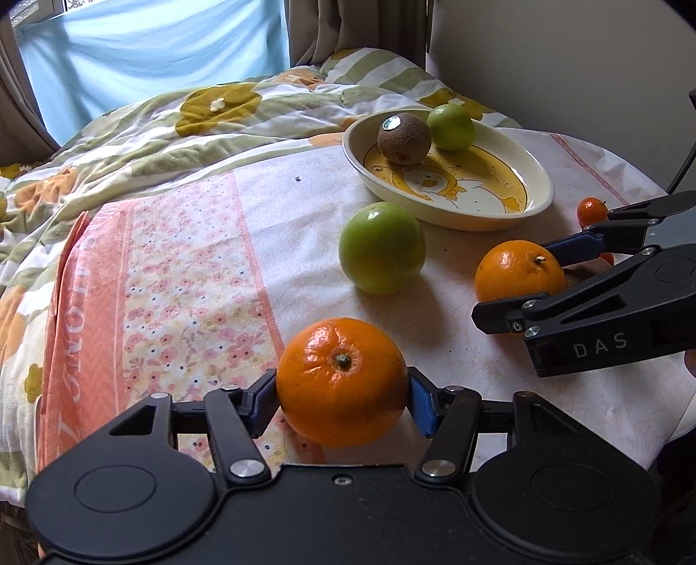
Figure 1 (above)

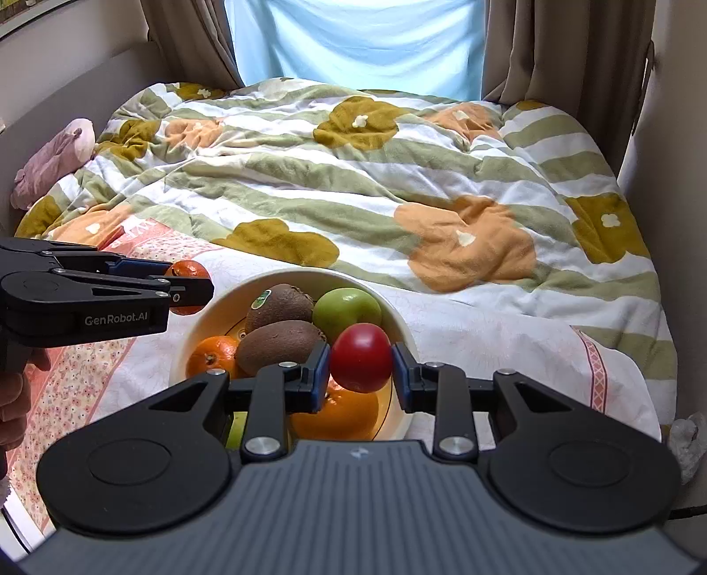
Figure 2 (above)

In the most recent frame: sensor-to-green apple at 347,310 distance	24.0 cm.
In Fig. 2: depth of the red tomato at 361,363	12.8 cm.
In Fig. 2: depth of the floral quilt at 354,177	72.2 cm.
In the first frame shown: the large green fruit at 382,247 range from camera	17.6 cm.
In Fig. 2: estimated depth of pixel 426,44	107.5 cm.
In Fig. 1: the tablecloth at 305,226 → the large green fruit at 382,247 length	8.8 cm.
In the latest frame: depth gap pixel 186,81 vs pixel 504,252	71.4 cm.
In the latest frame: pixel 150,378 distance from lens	26.0 cm.
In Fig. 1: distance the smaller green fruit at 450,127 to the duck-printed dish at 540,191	10.7 cm.
